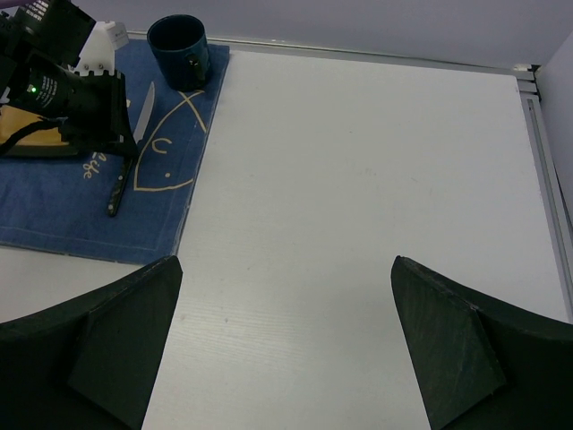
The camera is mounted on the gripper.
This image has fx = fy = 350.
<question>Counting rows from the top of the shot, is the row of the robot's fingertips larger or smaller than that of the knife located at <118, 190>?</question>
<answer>larger</answer>
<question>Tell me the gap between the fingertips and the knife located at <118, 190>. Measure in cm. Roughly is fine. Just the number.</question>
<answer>41</answer>
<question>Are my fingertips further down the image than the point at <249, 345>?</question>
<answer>no</answer>
